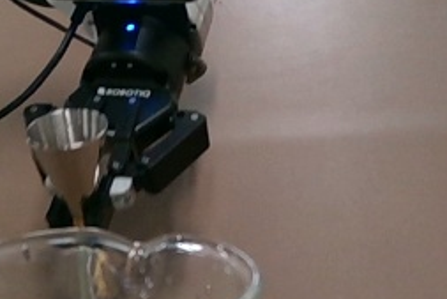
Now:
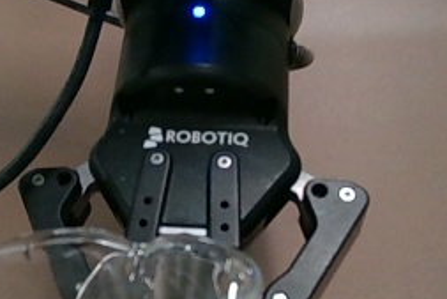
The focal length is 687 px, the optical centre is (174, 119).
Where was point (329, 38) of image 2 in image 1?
[265, 141]
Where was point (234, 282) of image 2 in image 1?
moved
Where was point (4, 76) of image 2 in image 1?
out of view
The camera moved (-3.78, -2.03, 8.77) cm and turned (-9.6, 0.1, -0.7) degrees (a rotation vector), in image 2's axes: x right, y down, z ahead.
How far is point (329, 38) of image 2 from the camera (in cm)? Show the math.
Same point in image 1: (265, 141)
Lens distortion: small
Without the rotation = (265, 141) rotated by (9.6, -0.1, 0.7) degrees = (265, 26)
Parallax in x = 265 - 329 = -64 px
Pixels from centre = 265 - 174 = 91 px
Depth = (focal length * move right - pixels from centre * move ahead) / parallax = (687 * (-3.78) - 91 * 8.77) / (-64) = (-2596.86 - 798.07) / (-64) = -3394.93 / (-64) = 53.0 cm
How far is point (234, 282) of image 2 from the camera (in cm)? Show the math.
Same point in image 1: it moved, so can't triangulate
Estimated depth ≈ 13.3 cm
